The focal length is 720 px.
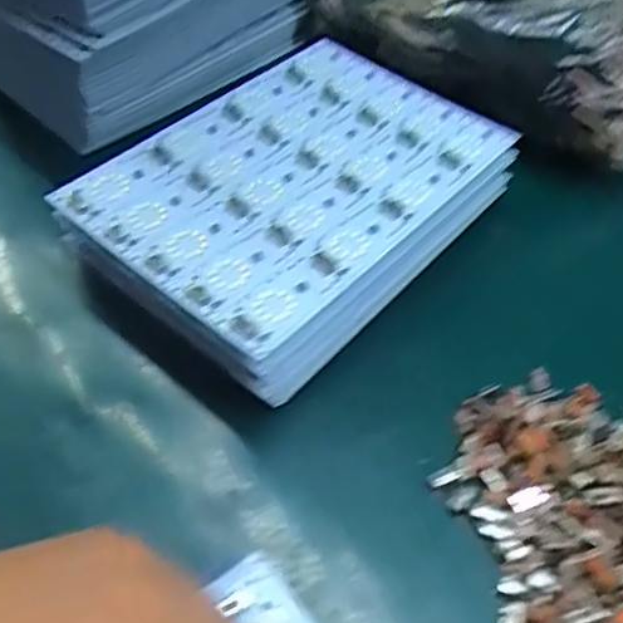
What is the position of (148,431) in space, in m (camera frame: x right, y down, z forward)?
(-0.088, 0.065, 0.389)

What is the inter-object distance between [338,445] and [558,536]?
0.382 feet

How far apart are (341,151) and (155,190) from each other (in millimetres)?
116

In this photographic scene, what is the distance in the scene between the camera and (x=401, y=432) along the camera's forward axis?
38.6 cm

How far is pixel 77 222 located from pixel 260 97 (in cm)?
15.2

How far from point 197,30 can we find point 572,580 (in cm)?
41.4

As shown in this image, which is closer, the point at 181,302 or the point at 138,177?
the point at 181,302

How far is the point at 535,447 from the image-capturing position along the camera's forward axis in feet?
1.192

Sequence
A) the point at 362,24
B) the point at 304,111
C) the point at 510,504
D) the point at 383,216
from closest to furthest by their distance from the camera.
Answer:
the point at 510,504
the point at 383,216
the point at 304,111
the point at 362,24

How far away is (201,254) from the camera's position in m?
0.383

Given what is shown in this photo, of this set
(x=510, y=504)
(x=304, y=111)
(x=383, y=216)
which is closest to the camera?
(x=510, y=504)

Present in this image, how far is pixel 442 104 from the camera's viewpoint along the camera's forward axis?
48.4 cm

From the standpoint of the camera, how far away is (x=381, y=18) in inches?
21.17

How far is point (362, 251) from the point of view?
0.389 m

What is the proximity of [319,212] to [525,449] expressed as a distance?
17.0 centimetres

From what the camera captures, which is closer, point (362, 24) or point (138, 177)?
point (138, 177)

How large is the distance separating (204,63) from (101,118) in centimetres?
9.0

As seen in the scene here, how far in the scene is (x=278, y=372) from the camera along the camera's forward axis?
1.191 ft

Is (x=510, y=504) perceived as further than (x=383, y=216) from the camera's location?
No

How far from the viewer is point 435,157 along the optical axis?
0.446 m

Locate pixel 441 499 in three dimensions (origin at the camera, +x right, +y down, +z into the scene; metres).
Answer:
(0.065, 0.094, 0.362)

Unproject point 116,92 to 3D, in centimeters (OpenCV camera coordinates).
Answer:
(-13.2, -14.8, 48.6)

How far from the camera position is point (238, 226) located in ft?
1.308
